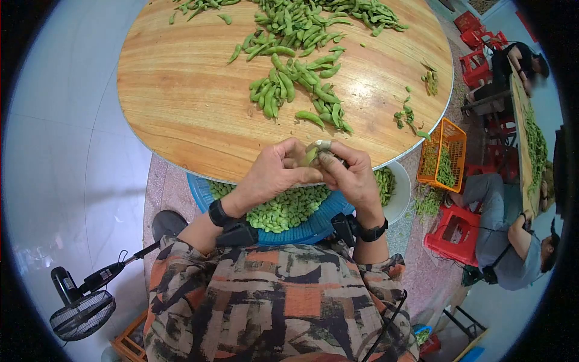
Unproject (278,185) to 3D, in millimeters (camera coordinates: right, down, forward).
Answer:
(-11, 17, 252)

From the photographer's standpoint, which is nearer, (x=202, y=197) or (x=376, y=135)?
(x=376, y=135)

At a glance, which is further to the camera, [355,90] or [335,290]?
[355,90]

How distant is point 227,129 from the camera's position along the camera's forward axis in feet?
1.098

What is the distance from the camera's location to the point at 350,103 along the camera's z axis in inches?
13.05

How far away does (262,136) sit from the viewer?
33.6cm

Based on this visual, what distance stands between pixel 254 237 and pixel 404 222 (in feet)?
4.028

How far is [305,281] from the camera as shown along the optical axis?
0.255 m

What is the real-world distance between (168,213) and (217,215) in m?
1.201

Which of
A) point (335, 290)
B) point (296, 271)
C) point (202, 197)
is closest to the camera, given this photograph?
point (335, 290)

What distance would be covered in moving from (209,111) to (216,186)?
180 millimetres

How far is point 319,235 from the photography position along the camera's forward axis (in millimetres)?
364

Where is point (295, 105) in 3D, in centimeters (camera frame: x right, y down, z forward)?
(1.6, -12.8, 33.2)

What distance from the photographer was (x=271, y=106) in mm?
323

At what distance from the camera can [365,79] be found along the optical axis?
0.328 m

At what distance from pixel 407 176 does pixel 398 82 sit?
21.28 inches

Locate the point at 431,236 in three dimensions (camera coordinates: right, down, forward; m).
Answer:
(1.136, 0.493, 1.059)

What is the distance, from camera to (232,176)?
337mm

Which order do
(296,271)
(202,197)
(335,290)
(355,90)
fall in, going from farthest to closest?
1. (202,197)
2. (355,90)
3. (296,271)
4. (335,290)

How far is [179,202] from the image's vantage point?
3.643 ft

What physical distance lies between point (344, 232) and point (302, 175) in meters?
0.151

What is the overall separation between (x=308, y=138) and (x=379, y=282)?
301 mm

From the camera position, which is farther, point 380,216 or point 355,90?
point 355,90
